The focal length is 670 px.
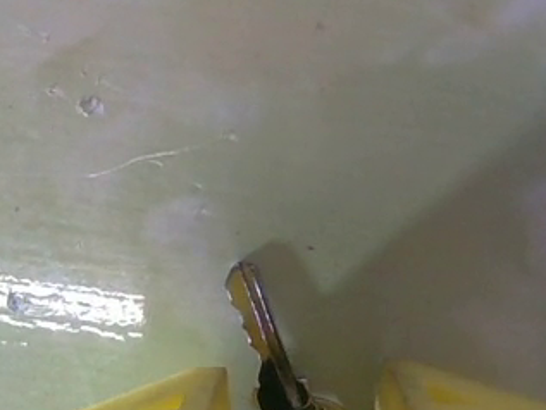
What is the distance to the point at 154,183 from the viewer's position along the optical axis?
0.094 m

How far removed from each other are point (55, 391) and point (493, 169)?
7.1 centimetres

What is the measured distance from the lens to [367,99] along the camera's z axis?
0.088 m

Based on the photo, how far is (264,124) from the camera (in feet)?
0.298

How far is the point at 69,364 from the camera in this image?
102mm

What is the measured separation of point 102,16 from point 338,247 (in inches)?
1.78

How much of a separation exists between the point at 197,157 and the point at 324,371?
0.115ft

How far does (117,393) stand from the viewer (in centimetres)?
10.2

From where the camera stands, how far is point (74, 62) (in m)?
0.092

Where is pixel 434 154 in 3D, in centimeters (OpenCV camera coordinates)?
(2.2, -0.7, 8.9)

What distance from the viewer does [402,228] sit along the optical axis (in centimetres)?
9.1

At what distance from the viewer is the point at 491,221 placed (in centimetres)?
8.9

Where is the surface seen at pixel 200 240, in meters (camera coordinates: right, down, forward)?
(-0.010, 0.005, 0.095)

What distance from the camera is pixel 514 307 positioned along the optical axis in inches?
3.60

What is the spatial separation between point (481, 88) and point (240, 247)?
0.039 meters

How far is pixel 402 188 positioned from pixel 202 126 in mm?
28

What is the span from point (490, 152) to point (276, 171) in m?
0.029

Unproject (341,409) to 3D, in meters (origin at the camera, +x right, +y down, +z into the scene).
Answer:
(0.010, 0.029, 0.098)
